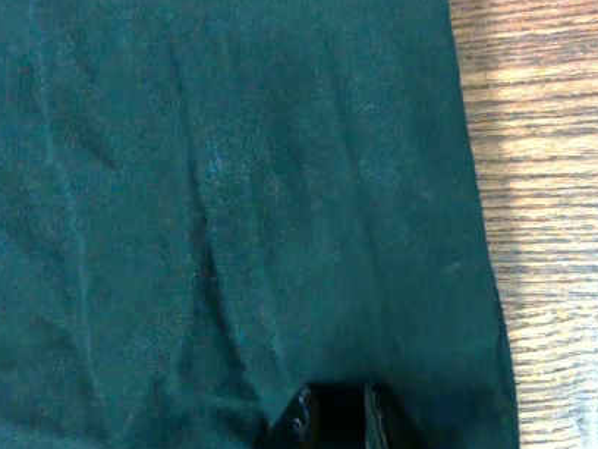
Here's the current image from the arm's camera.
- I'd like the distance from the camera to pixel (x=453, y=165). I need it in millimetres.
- 89 mm
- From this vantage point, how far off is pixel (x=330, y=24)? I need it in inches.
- 3.6 in
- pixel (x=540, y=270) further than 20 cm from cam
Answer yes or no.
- no
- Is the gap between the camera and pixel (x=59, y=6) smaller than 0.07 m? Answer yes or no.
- no
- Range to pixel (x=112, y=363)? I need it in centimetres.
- 12.0 cm
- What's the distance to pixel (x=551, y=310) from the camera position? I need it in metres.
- 0.087 m
